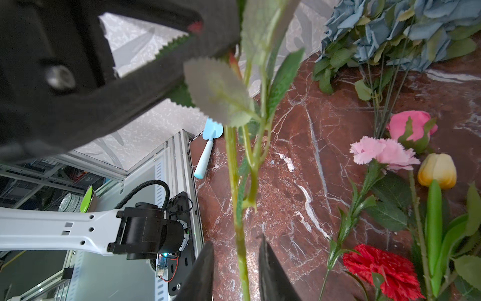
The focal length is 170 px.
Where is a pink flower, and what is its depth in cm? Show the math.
Position in the image: (386, 151)
Opposite edges: (384, 163), (387, 139)
Size in pixels = √((387 - 384)² + (163 - 139)²) = 24 px
True size ≈ 3.0 cm
Distance = focal length · true size / size in pixels = 170 · 3.0 / 24 = 21.2 cm
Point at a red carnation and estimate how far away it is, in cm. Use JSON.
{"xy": [401, 289], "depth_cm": 17.8}
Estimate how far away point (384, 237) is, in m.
0.237
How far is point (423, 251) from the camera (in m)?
0.196
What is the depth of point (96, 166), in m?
0.567
